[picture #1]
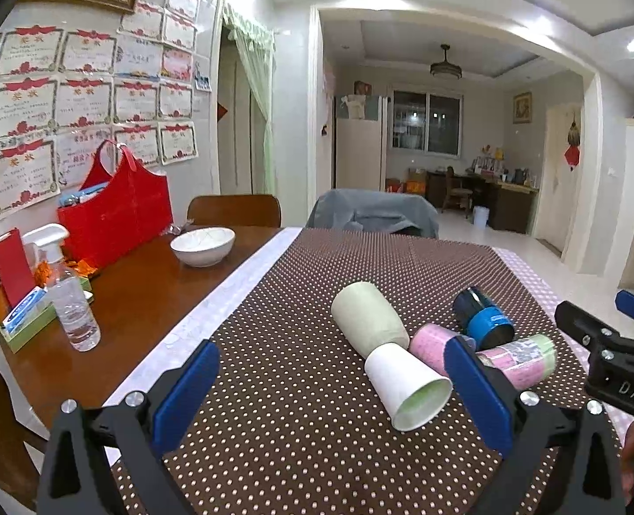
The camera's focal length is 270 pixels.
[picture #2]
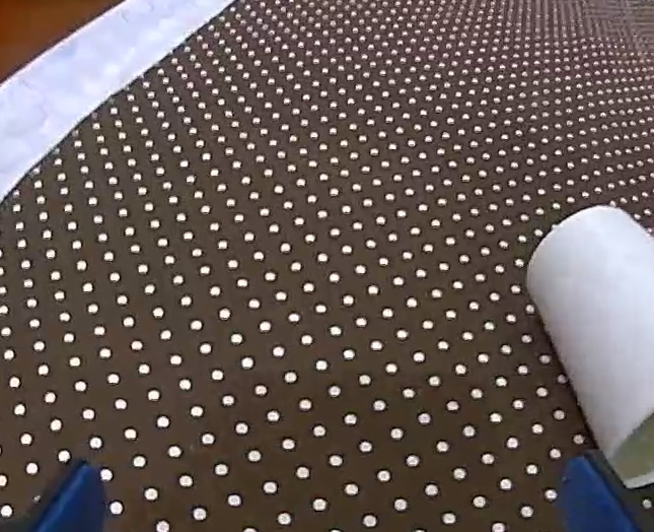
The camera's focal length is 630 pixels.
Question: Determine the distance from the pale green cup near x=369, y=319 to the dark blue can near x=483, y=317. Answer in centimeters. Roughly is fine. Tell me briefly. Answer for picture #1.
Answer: Roughly 17 cm.

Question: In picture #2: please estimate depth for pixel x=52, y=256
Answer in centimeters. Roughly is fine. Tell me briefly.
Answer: I'd say 24 cm.

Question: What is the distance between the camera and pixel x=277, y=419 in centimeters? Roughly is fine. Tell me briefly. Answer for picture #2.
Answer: 20 cm, roughly.

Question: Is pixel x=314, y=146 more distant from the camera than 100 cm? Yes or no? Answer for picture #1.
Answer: Yes.

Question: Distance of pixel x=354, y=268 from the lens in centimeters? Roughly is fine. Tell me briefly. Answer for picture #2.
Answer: Looks like 25 cm.

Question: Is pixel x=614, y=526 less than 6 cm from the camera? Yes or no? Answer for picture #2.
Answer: No.

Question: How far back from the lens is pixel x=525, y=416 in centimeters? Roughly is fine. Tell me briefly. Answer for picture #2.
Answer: The camera is 21 cm from pixel x=525, y=416.

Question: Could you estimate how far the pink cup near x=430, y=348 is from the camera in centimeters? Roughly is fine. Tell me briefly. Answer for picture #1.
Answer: The camera is 29 cm from the pink cup near x=430, y=348.

